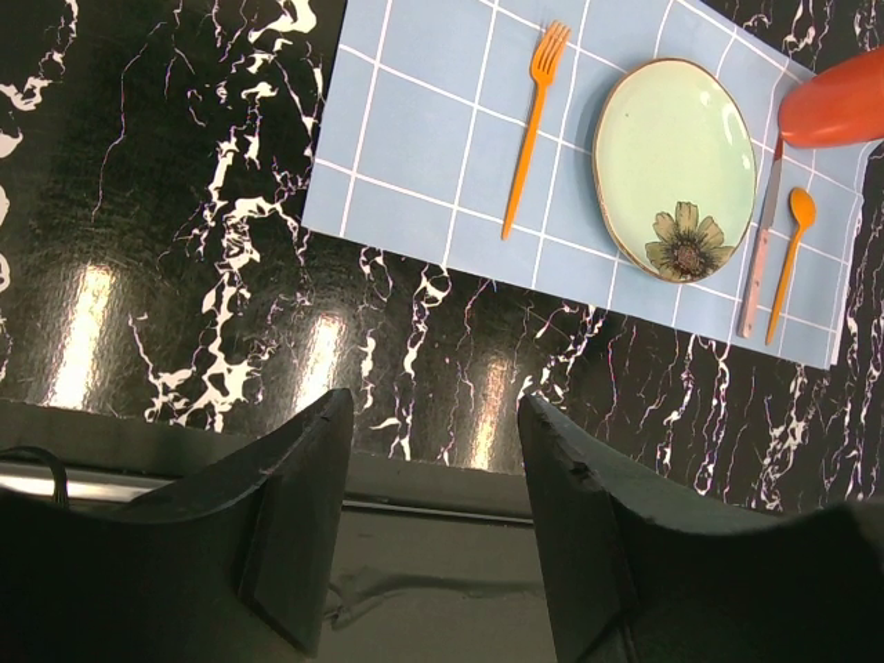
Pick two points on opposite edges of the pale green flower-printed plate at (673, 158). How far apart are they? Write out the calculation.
Physical span ≈ 19.6 cm
Opposite edges: (674, 60), (674, 281)
Span in the image = 281 - 60 = 221 px
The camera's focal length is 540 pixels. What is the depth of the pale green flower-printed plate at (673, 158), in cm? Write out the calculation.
Distance from the camera = focal length · physical span / span in the image = 540 · 19.6 / 221 = 47.9 cm
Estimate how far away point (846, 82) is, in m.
0.50
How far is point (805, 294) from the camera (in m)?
0.60
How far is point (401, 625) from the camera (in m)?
0.41
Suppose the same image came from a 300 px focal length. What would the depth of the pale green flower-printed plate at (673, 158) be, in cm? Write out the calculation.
Distance from the camera = focal length · physical span / span in the image = 300 · 19.6 / 221 = 26.6 cm
